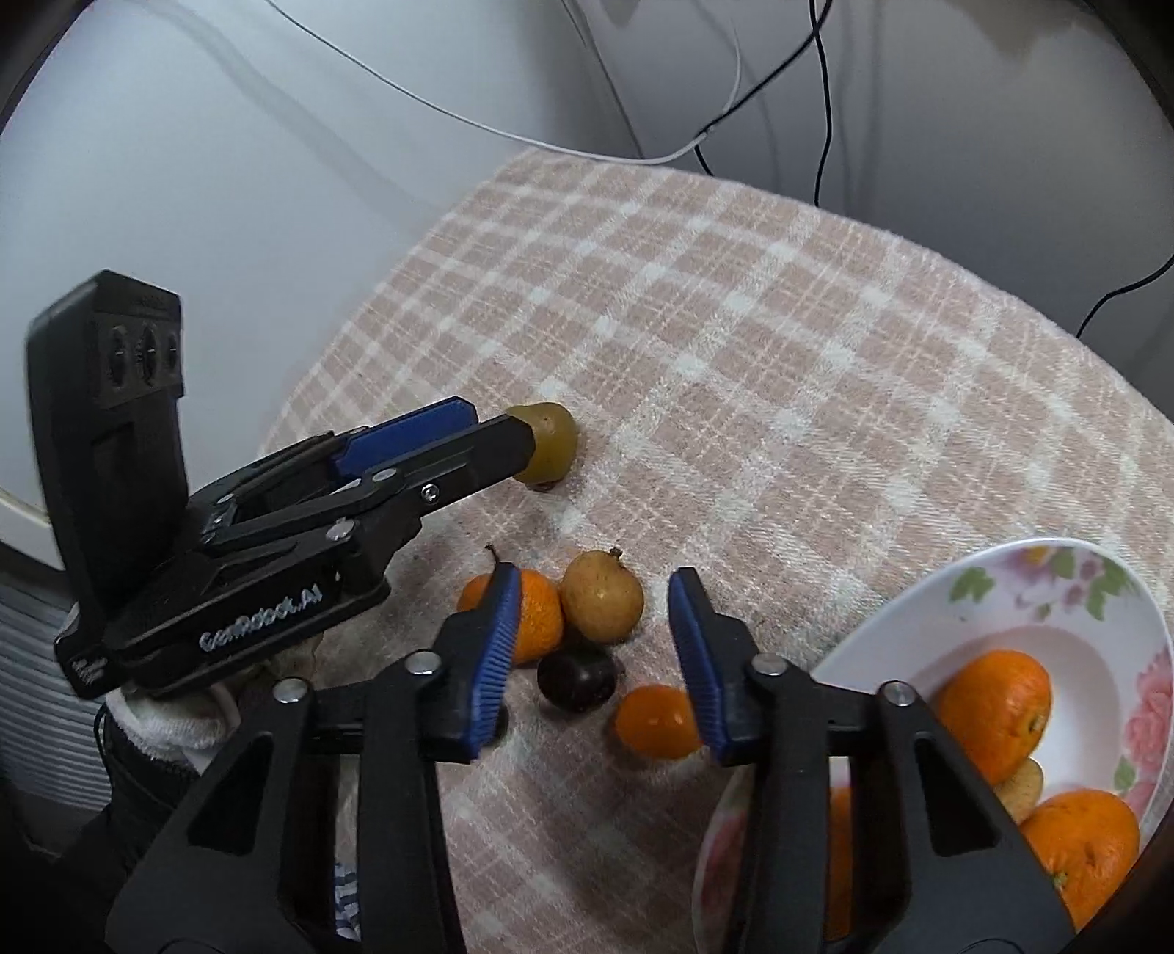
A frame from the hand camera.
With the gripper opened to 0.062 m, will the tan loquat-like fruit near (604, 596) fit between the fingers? yes
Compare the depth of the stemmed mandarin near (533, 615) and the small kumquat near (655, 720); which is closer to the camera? the small kumquat
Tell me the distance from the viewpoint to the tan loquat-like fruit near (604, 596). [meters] 0.134 m
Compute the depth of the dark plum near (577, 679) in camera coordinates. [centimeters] 12.9 cm
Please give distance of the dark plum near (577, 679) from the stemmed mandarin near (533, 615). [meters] 0.025 m
